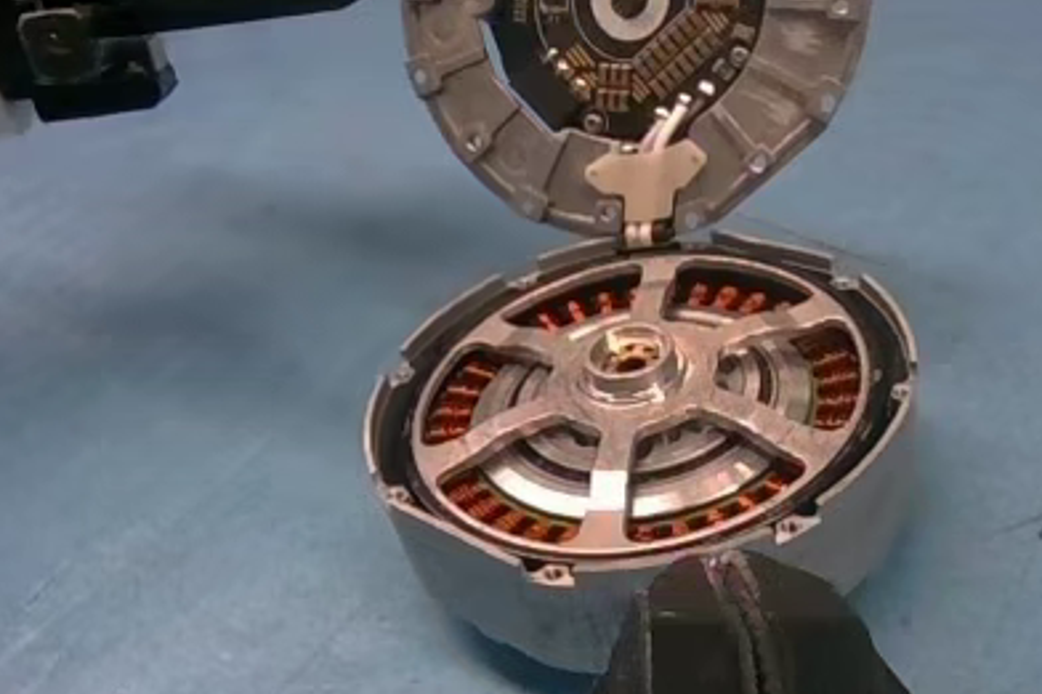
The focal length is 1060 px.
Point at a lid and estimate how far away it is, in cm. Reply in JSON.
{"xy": [639, 17], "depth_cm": 20.8}
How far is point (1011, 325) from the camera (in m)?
0.229
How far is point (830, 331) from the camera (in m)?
0.183
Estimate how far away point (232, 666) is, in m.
0.197
